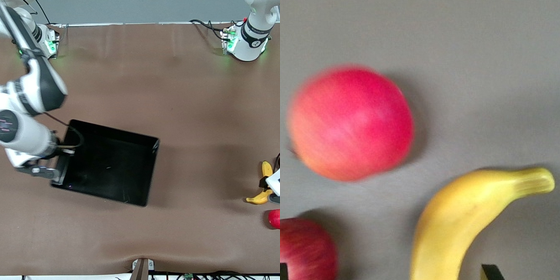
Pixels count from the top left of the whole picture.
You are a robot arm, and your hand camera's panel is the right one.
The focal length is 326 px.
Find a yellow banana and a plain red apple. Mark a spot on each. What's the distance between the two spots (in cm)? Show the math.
Yellow banana: at (447, 272), depth ≈ 20.7 cm
Plain red apple: at (352, 122), depth ≈ 17.6 cm
Gap in the image plane ≈ 10.8 cm
Depth gap = 20.7 − 17.6 = 3.1 cm
Straight-line distance = √(gap in the image plane² + depth gap²) = √(10.8² + 3.1²) = 11.2 cm
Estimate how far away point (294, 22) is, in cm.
26.4
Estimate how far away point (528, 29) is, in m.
0.224
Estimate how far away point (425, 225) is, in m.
0.214
